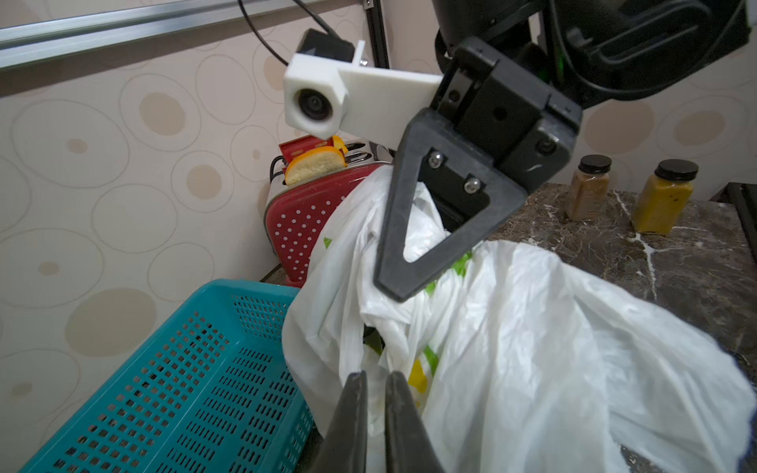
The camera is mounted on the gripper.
- Give me the side offset to the plastic bag at x=548, y=368, measured from the fingertips. Reply in plain English.
- Measured sideways from the fingers, the position of the plastic bag at x=548, y=368 is 2.2 inches right.
- What is the distance between the camera and the plastic bag at x=548, y=368? Reply in plain English.
- The camera sees the plastic bag at x=548, y=368 at a depth of 3.3 inches.
